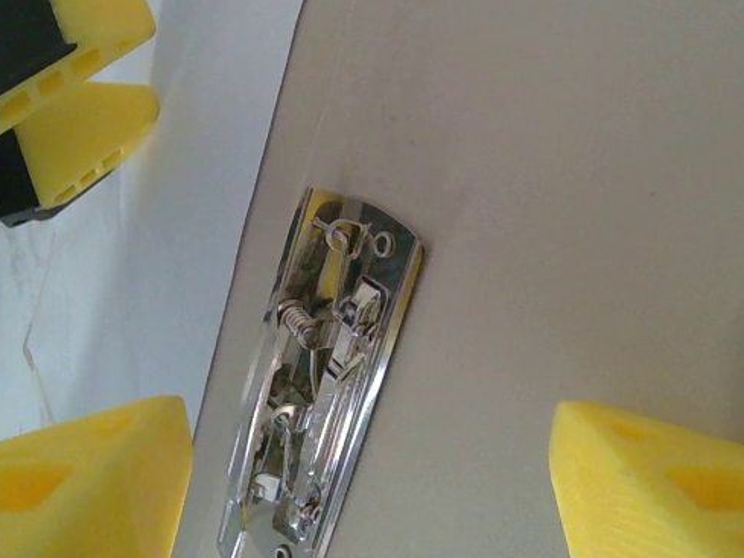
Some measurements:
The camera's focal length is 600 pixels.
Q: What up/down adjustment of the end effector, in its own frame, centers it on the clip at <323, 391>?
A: The gripper's vertical error to the clip at <323, 391>, expressed in its own frame, is 3.2 cm down.
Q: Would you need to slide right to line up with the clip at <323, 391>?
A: no
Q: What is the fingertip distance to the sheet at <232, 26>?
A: The sheet at <232, 26> is 15.6 cm away.
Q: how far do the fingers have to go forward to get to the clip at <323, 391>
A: Approximately 4.3 cm.
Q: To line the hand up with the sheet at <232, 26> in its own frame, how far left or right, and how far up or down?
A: Shift 4.9 cm to the left and 3.9 cm up.
